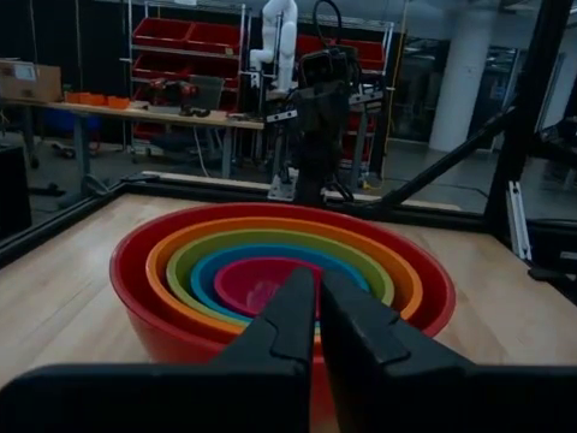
farther target (point 370,359, point 60,37): Point 60,37
depth at point 52,117: 4.12 m
z offset point 170,98 from point 140,188: 2.16 m
point 147,99 camera distance: 3.09 m
point-to-point distance point 170,98–point 52,117: 2.02 m
camera-to-point 141,114 distance: 2.69 m
